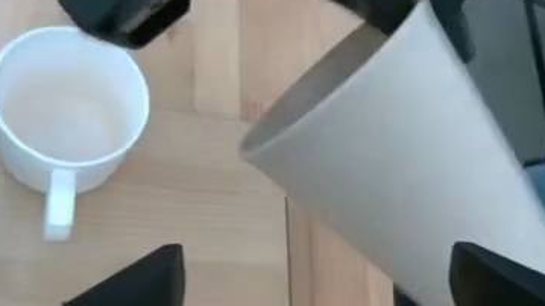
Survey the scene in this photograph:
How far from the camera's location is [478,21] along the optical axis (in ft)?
7.374

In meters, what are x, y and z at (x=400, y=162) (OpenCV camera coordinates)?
(0.038, 0.003, 0.148)

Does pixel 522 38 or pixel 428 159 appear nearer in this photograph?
pixel 428 159

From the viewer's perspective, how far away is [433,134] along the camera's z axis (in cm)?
14.9

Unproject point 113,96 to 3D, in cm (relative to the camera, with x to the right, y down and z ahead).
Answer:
(-9.7, -3.4, 30.2)

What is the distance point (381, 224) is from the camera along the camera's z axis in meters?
0.158

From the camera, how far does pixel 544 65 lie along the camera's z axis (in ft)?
7.859

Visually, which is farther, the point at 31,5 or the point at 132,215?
the point at 31,5

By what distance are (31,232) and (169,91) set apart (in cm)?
18.6

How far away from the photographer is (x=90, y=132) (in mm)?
299

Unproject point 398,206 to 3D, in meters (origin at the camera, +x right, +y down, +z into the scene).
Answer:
(0.040, 0.017, 0.154)

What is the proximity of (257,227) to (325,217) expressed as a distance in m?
0.254

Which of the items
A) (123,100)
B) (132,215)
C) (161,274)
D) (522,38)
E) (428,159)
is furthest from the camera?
(522,38)

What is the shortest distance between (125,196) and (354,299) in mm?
254

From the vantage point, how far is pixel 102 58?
301 millimetres

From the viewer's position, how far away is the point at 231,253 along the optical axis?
39.5 cm

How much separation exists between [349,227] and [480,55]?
224.7cm

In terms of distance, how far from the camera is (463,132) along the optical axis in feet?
0.509

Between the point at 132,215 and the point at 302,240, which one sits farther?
the point at 302,240

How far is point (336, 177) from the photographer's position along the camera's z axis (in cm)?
14.9

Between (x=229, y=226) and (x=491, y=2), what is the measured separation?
2341 millimetres

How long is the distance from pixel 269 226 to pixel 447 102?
0.283 metres

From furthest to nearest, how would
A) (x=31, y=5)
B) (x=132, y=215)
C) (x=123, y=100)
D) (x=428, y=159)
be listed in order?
(x=31, y=5) → (x=132, y=215) → (x=123, y=100) → (x=428, y=159)
